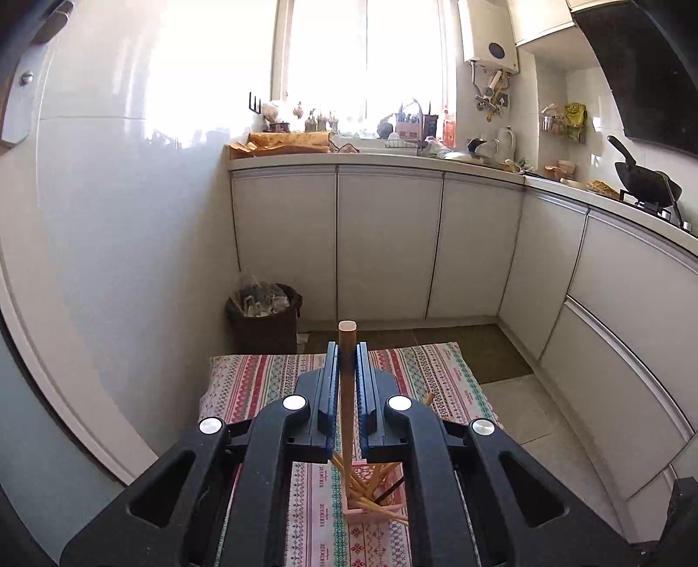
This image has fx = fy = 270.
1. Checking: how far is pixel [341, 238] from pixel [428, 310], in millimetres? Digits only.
509
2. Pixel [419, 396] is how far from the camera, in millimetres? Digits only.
512
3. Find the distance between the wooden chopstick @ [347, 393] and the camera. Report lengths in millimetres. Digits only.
122
